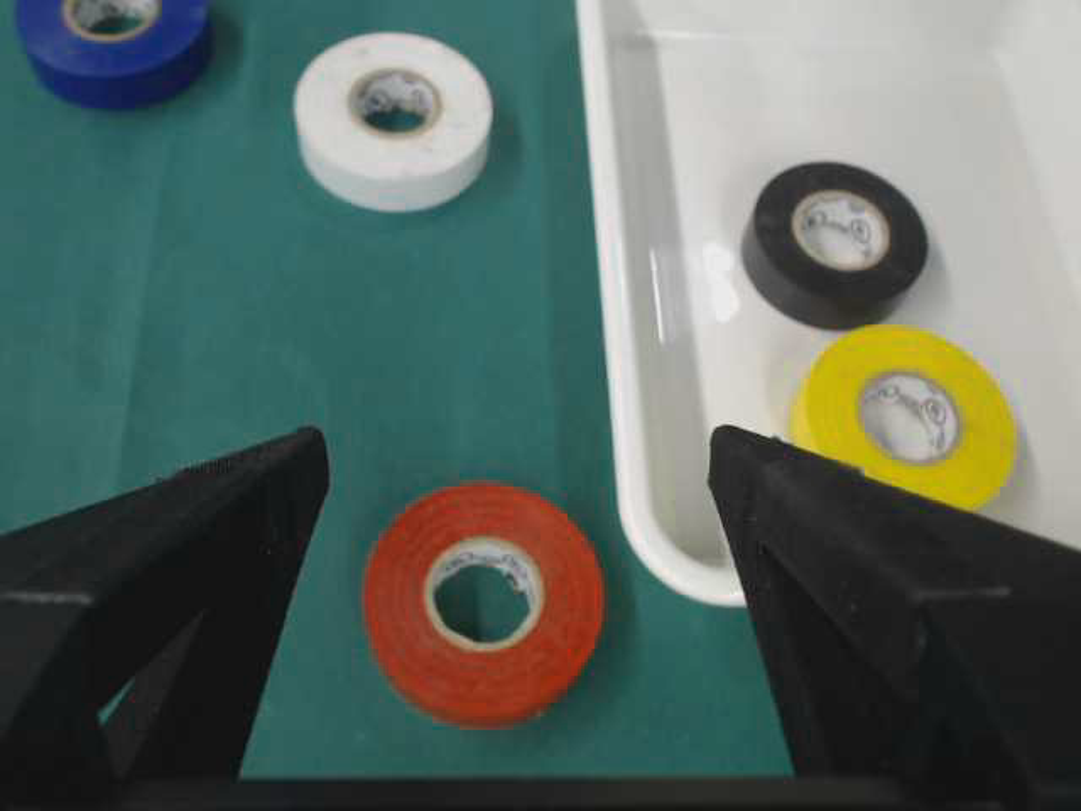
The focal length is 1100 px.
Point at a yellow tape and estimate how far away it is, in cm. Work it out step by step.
Position in the image: (875, 370)
Edge pixels: (814, 367), (1015, 455)
Size in the image = sqrt((1015 - 814)^2 + (455 - 367)^2) = 219 px
Actual size: about 7.3 cm
Distance from the camera = focal length * actual size / size in the image = 1100 * 7.3 / 219 = 36.7 cm
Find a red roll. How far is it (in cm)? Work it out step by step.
Position in the image: (482, 685)
Edge pixels: (483, 484), (483, 727)
Size in the image = 727 - 484 = 243 px
Actual size: about 7.6 cm
Distance from the camera = focal length * actual size / size in the image = 1100 * 7.6 / 243 = 34.4 cm
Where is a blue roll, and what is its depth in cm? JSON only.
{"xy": [110, 54], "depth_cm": 41.9}
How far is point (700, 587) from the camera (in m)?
0.318
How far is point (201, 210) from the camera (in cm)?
41.0
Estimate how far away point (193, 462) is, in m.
0.362
